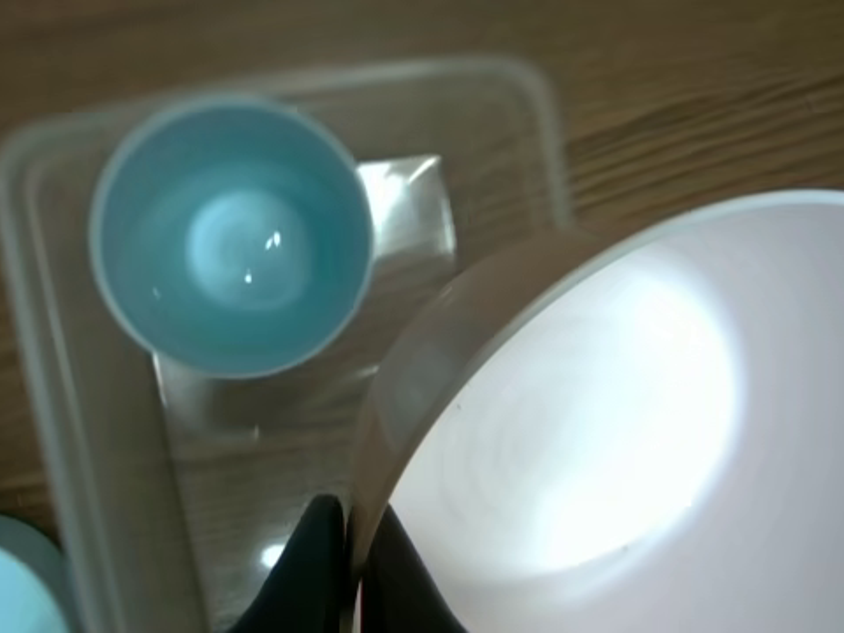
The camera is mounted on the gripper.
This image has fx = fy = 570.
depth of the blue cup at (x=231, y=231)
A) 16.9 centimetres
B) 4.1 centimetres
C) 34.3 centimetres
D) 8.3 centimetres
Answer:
A)
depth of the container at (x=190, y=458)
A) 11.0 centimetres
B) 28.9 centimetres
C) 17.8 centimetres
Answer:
B)
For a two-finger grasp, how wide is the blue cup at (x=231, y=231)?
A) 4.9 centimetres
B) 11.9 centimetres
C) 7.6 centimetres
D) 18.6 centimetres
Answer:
C)
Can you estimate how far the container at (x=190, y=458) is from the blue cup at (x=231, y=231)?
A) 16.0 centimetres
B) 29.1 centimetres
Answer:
A)
